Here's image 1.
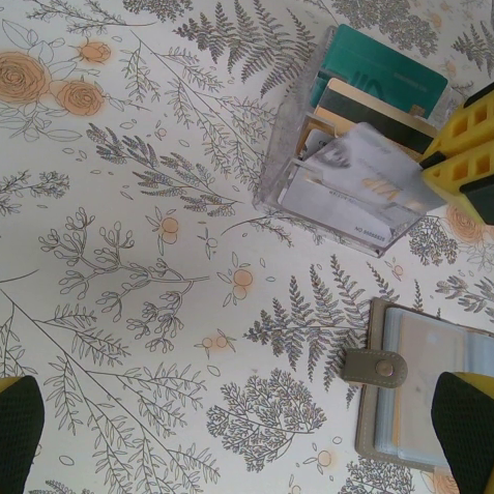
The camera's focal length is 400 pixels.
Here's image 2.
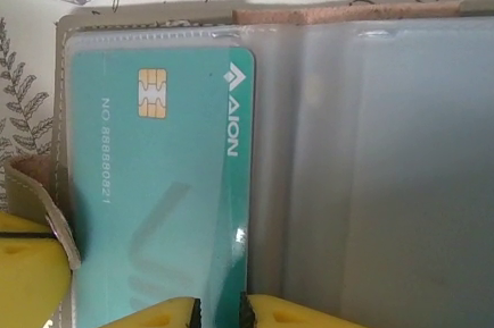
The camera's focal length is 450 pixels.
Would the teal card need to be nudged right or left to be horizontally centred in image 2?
right
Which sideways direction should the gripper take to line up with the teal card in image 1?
right
